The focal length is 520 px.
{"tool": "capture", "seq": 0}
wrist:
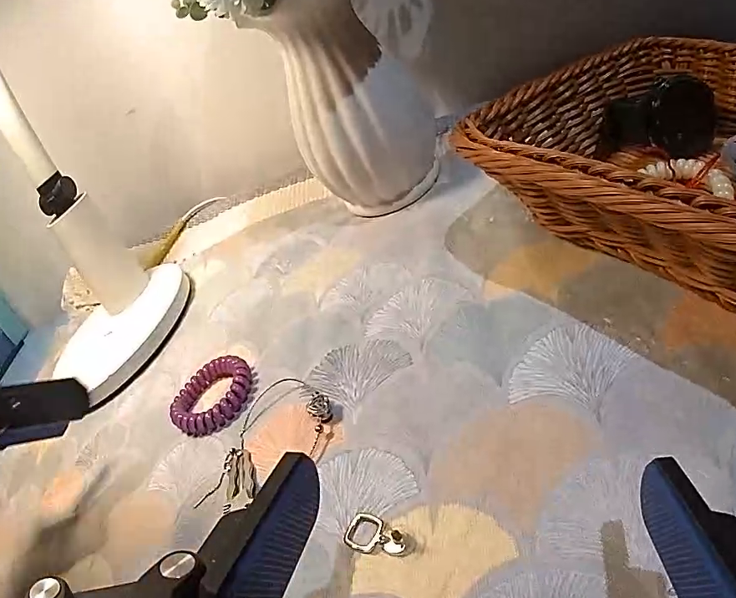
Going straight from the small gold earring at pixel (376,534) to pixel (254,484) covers 0.071m.
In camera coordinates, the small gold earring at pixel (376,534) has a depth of 0.170m.
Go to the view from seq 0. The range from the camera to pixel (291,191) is 0.437m.
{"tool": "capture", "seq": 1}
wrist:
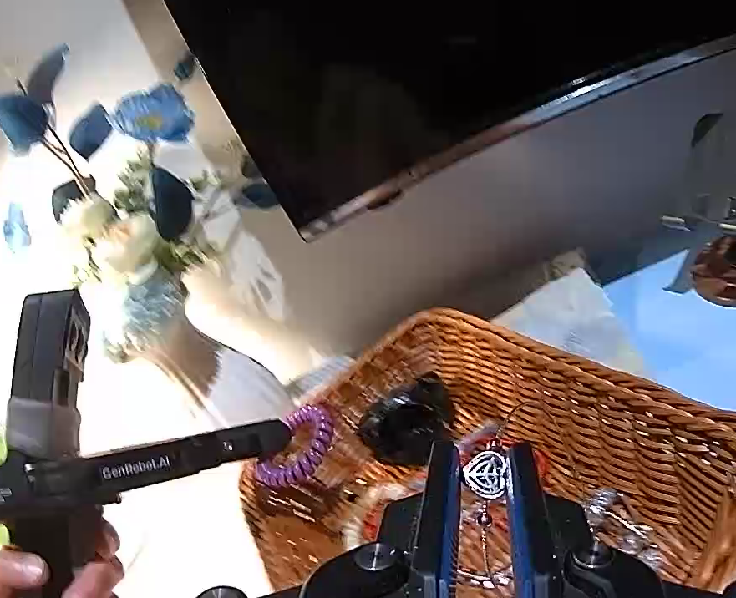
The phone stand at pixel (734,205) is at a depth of 0.261m.
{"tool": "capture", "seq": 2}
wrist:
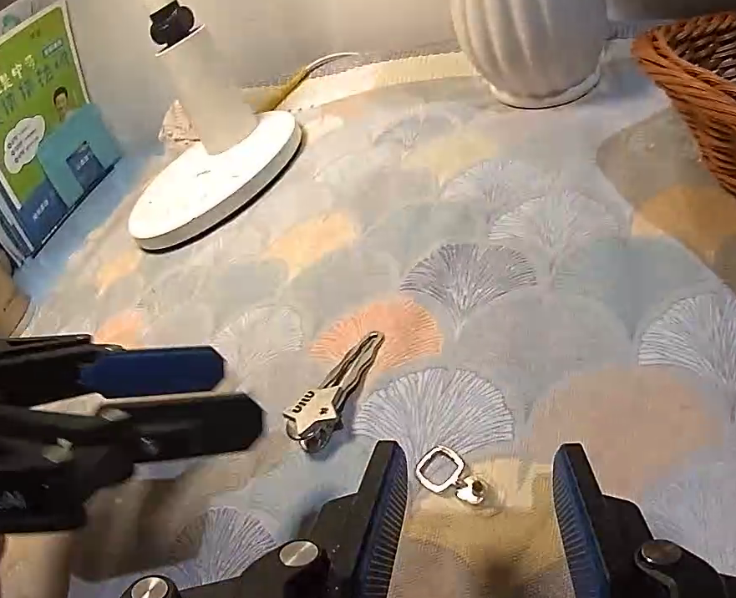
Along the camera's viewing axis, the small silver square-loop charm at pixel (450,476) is 0.153m out.
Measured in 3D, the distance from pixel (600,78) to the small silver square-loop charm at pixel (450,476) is 0.273m.
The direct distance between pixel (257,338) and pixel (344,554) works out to 0.173m.
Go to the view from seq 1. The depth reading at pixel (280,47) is 0.299m.
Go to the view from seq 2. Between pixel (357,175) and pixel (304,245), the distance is 0.063m.
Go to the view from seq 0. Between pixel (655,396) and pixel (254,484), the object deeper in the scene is pixel (254,484).
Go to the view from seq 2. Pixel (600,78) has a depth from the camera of 0.289m.
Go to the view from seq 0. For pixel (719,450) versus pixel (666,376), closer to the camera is pixel (719,450).
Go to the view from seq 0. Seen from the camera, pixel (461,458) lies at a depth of 0.179m.
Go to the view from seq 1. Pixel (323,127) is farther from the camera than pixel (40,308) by 0.103m.
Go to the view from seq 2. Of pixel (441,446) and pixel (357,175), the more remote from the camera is pixel (357,175).
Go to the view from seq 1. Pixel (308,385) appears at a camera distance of 0.505m.
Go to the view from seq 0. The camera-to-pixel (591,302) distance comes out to 0.208m.
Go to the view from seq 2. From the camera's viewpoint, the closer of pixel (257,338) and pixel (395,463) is pixel (395,463).
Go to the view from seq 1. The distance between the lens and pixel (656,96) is 0.354m.
